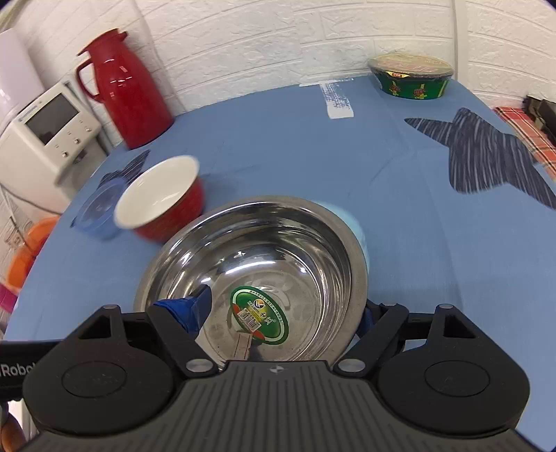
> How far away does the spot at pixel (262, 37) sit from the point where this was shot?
44.2 centimeters
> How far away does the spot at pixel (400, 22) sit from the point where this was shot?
36.5 centimeters
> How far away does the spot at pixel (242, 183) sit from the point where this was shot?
31.2 centimeters
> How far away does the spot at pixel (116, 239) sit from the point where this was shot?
31.2 centimeters
